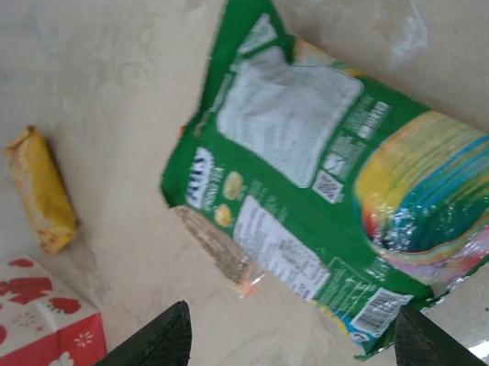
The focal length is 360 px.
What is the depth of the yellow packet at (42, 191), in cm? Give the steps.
Actual size ≈ 12.6 cm
Edges: (20, 137), (65, 246)
Size in the image = √((65 − 20)² + (246 − 137)²) = 118 px
Depth = focal length × actual size ÷ size in the image = 360 × 12.6 ÷ 118 = 38.4 cm
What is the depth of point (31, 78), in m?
0.377
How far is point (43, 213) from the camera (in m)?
0.384
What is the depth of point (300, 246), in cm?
18.3
